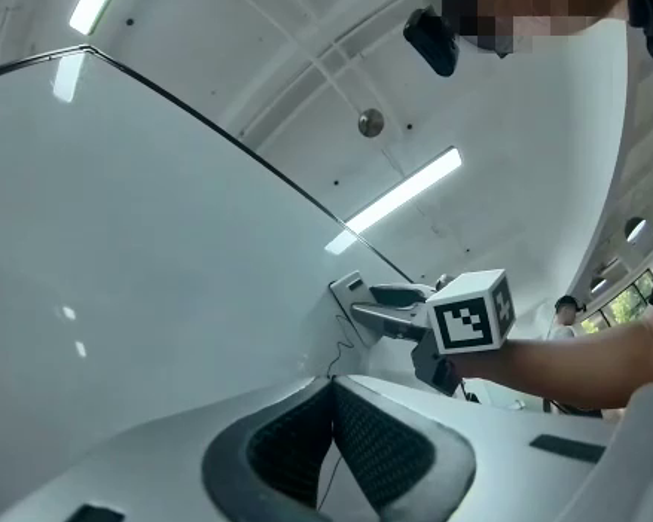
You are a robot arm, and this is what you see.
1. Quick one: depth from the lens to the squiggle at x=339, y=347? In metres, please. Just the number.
0.287
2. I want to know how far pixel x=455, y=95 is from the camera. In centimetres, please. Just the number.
192.0
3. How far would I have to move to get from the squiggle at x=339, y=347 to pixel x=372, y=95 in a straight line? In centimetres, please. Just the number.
222.3
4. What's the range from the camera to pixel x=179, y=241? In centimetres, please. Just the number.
19.1
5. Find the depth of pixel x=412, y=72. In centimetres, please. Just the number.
171.5
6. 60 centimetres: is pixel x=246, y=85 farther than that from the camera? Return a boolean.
true
